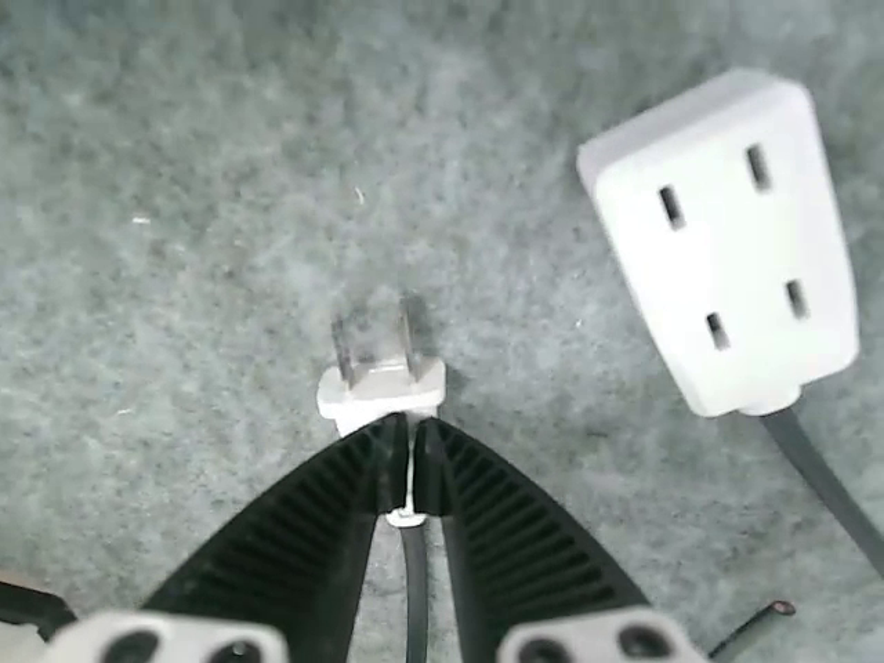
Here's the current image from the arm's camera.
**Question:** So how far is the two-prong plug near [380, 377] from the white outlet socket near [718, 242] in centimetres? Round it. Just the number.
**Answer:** 6

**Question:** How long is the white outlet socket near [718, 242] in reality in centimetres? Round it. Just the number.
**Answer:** 5

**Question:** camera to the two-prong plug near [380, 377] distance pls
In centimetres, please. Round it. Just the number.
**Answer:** 12

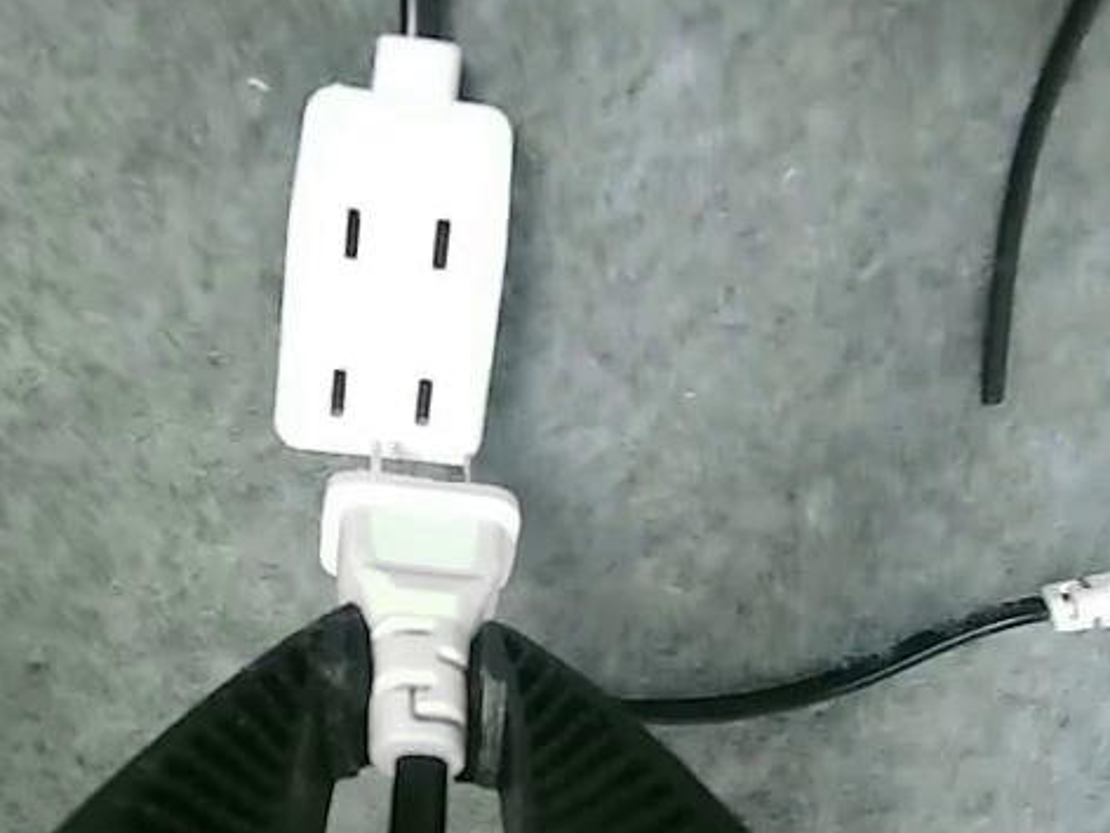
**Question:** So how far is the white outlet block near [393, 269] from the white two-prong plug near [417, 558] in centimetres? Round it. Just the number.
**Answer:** 4

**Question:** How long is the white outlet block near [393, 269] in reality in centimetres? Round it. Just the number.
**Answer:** 6

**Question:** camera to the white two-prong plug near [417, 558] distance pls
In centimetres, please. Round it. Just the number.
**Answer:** 14

